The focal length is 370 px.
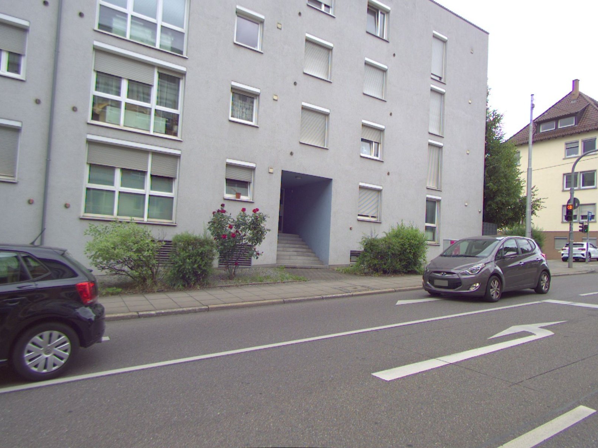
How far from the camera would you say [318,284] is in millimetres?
10667

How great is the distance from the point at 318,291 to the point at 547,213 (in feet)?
117

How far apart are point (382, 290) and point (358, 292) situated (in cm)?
93

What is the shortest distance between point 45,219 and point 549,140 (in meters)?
41.9

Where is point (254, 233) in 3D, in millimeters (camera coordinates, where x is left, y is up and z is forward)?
(1362, -282, 11181)

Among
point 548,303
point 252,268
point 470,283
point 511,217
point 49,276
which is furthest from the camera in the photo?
point 511,217

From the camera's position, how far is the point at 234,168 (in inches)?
529

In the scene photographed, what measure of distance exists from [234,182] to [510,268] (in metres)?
10.3

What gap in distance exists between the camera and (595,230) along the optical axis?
109 ft

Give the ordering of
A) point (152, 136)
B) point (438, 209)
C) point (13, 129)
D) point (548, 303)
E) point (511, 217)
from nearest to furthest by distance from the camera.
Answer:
point (548, 303) < point (13, 129) < point (152, 136) < point (438, 209) < point (511, 217)

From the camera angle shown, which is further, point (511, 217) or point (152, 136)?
point (511, 217)

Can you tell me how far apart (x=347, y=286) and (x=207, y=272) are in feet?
13.0

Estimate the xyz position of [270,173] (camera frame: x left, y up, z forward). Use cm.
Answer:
(111, 185, 1406)

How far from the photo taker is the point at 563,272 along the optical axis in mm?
15853

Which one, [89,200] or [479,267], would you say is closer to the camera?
[479,267]

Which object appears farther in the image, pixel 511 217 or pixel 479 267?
pixel 511 217

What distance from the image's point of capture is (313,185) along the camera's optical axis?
1663 cm

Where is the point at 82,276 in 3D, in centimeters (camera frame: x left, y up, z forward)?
(248, -58, 413)

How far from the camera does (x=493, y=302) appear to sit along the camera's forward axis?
845 centimetres

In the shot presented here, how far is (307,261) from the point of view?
1540 centimetres

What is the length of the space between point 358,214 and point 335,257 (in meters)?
2.37

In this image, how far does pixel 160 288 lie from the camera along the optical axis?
30.4 feet

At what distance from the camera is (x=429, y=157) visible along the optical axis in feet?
63.6
